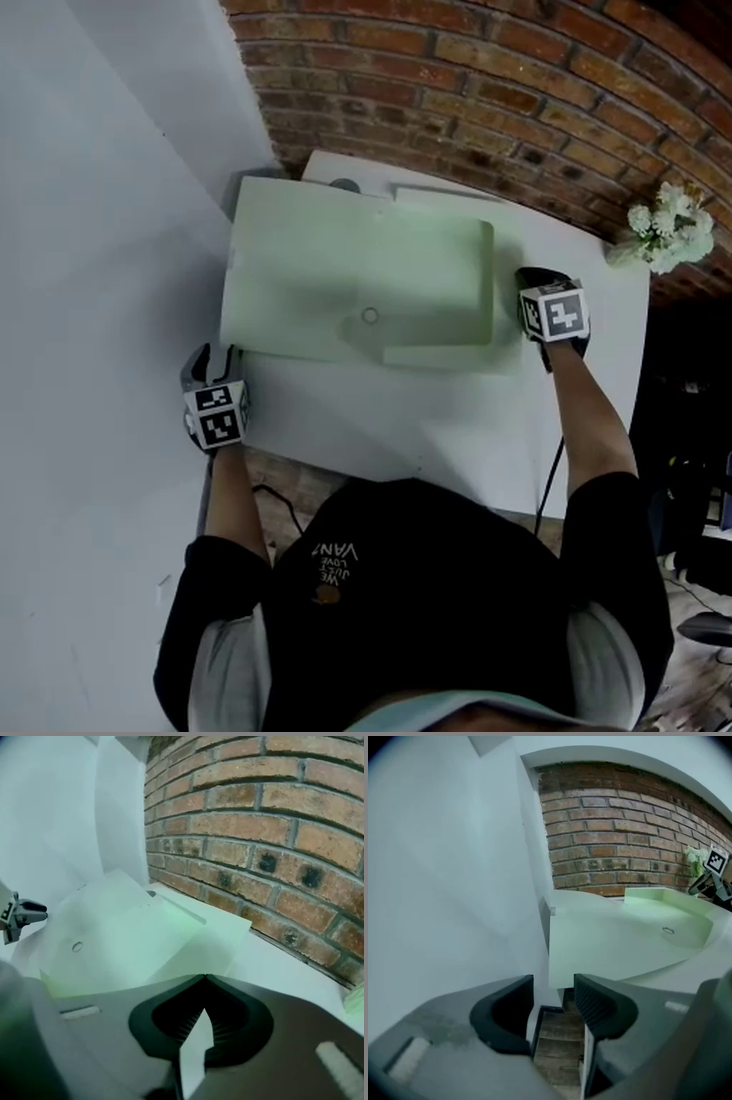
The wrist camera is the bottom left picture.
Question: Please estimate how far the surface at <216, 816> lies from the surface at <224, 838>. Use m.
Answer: The distance is about 0.053 metres.

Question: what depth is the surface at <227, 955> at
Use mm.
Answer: It's roughly 139 millimetres from the lens.

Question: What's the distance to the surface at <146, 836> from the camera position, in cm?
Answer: Maybe 45.6 centimetres.

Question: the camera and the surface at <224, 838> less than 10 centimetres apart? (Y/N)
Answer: N.

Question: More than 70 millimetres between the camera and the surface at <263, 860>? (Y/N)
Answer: Y.

